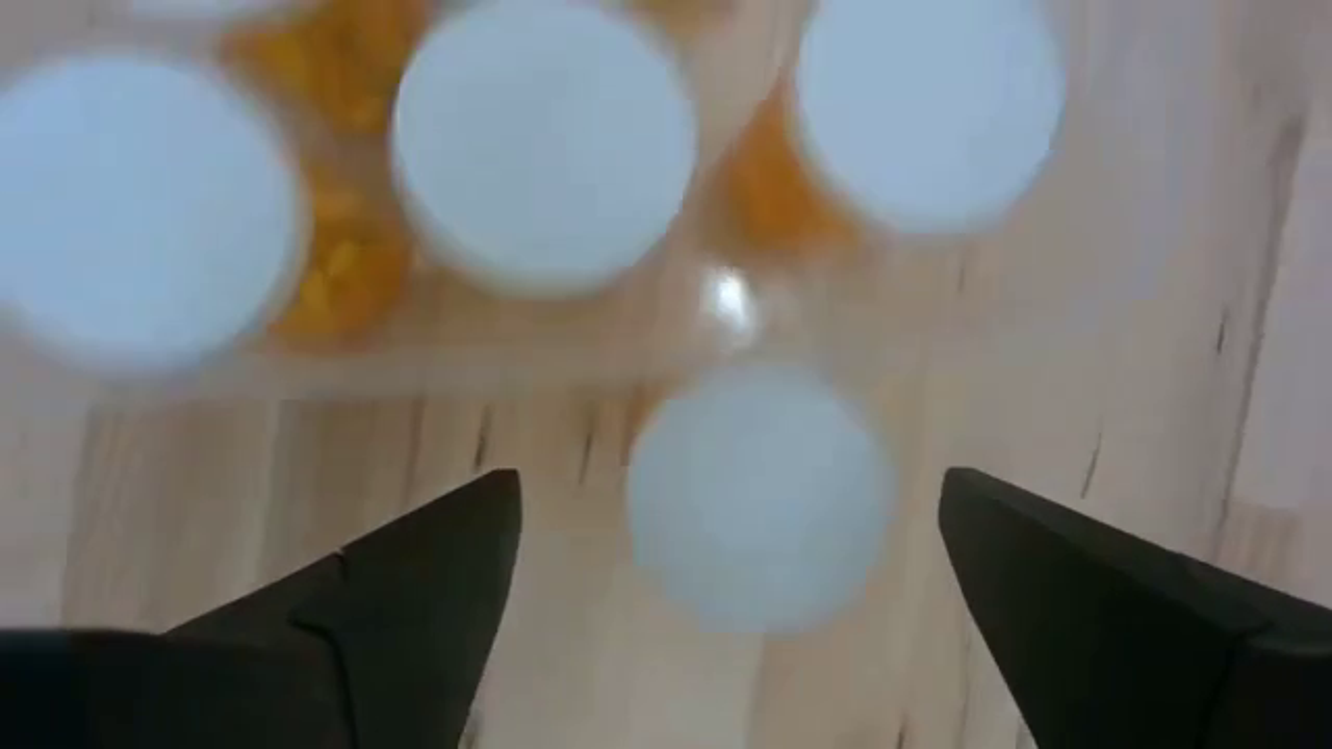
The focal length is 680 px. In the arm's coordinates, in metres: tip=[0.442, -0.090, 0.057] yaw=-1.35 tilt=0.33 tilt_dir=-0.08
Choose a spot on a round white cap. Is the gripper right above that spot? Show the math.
Round white cap: at (760, 469)
Going straight down, the gripper lands at: (732, 491)
Error right in the image ≈ 0.005 m
Error up in the image ≈ 0.004 m
Image right, in the arm's axes = (cos(yaw), sin(yaw)) = (cos(-1.35), sin(-1.35)) = (0.219, -0.976)
Image up, in the arm's axes = (-sin(yaw), cos(yaw)) = (0.976, 0.219)
Move = error right · image right + error up · image up = 0.005 · (0.219, -0.976) + 0.004 · (0.976, 0.219) = (0.005, -0.004) m
Goal = tip + move = (0.442, -0.090) + (0.005, -0.004) = (0.447, -0.094) m
Length of the move = √(0.005² + (-0.004)²) = 0.006 m
Lined up (within 0.02 m)? 0.006 < 0.02, so yes
